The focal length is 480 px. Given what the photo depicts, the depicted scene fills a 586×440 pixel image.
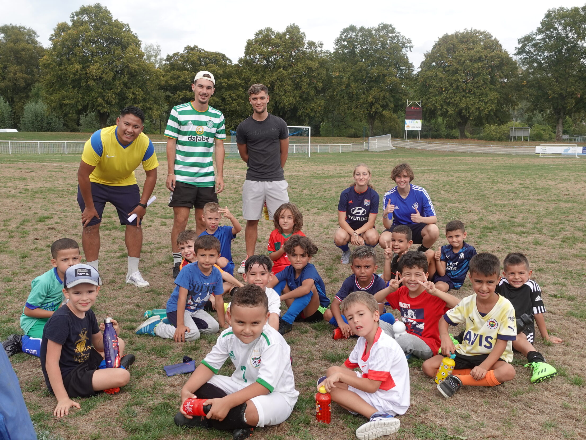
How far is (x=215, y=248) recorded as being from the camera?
501 centimetres

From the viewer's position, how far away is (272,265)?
4.82 meters

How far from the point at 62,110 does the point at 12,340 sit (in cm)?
5240

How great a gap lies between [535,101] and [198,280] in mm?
64878

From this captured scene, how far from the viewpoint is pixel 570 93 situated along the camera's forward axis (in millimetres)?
57470

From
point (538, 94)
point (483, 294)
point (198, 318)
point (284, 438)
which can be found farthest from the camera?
point (538, 94)

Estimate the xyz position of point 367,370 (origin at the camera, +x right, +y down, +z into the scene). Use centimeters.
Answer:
(53, 107, 345)

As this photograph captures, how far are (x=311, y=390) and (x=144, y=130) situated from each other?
5194 cm

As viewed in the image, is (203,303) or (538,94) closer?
(203,303)

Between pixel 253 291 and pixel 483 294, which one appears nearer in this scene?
pixel 253 291

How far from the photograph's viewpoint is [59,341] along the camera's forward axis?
3.53 m

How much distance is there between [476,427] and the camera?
3371mm

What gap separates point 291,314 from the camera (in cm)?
516

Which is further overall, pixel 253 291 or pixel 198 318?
pixel 198 318

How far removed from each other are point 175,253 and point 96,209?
1234 mm

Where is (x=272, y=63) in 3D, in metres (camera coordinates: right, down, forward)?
(-2.48, -19.07, 58.65)

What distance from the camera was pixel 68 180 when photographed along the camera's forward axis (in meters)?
17.5

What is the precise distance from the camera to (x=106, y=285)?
6.53 m

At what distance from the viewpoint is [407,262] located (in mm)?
4566

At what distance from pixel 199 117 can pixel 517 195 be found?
1210 centimetres

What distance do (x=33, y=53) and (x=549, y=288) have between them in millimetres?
70059

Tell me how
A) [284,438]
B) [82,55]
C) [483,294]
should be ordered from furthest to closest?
[82,55] → [483,294] → [284,438]

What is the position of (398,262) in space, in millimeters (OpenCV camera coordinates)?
(1137, 459, 5211)
